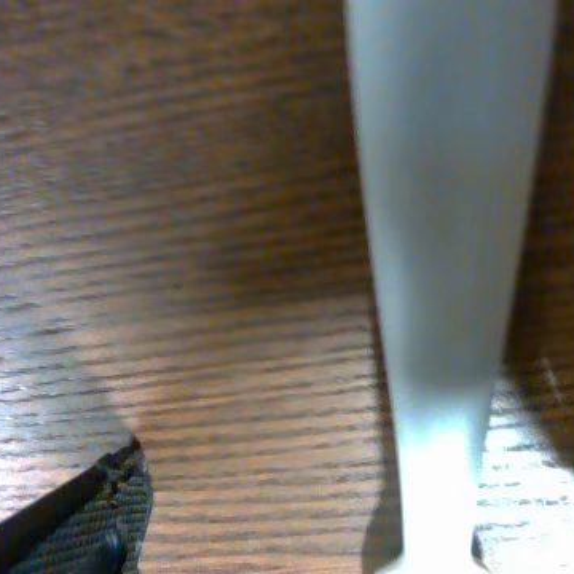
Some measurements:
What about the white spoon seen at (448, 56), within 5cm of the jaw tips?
nope

